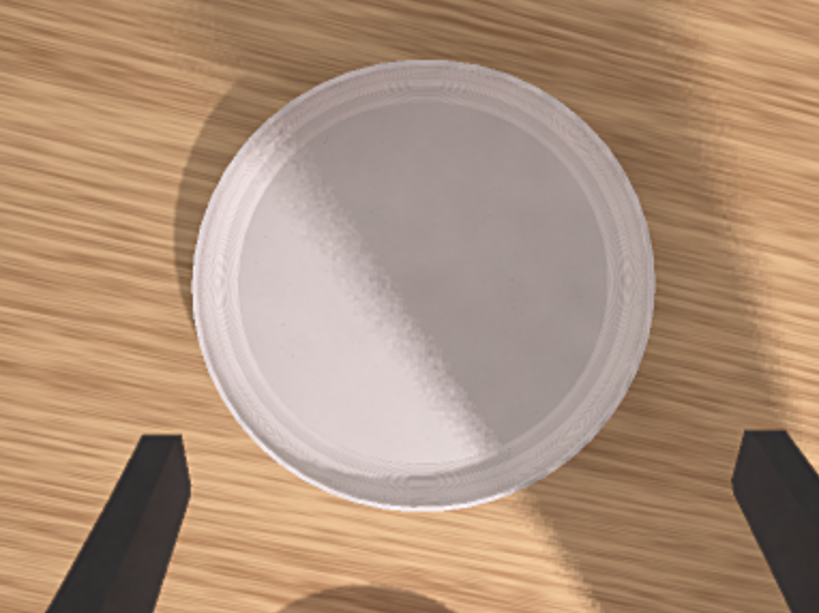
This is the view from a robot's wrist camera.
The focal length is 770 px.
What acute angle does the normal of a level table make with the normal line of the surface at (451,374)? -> ~0°.
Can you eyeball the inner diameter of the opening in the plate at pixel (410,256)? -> ~19 centimeters.
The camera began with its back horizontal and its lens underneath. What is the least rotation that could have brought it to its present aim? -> ~14°.
